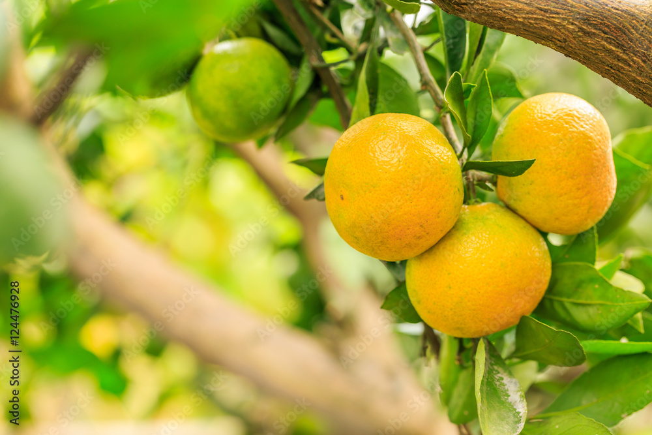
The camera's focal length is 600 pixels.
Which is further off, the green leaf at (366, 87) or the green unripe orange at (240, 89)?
The green unripe orange.
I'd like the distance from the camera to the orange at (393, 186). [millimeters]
Approximately 262 mm.
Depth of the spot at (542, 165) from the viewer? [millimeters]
Approximately 284 mm.
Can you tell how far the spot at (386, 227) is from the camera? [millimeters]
Approximately 265 mm.
